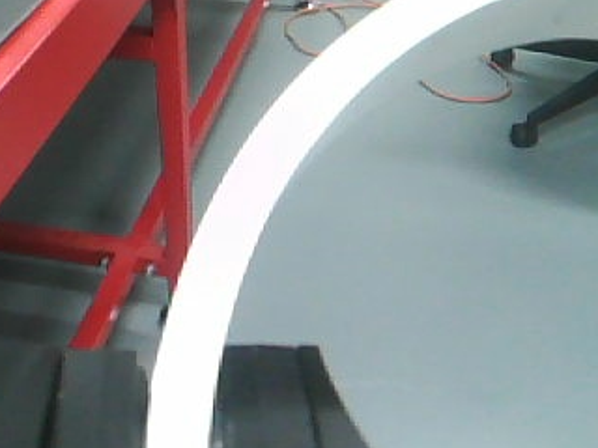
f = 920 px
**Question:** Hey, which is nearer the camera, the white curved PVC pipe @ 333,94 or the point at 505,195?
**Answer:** The white curved PVC pipe @ 333,94 is closer.

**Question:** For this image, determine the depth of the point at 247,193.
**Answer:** Around 0.4 ft.

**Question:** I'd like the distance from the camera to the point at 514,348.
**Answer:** Close to 7.5 ft.

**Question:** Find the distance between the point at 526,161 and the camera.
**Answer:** Estimated at 9.6 ft.

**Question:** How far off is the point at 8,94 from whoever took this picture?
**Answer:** The point at 8,94 sits about 2.4 ft away.

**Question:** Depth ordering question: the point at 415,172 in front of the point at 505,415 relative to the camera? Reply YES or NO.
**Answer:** NO.

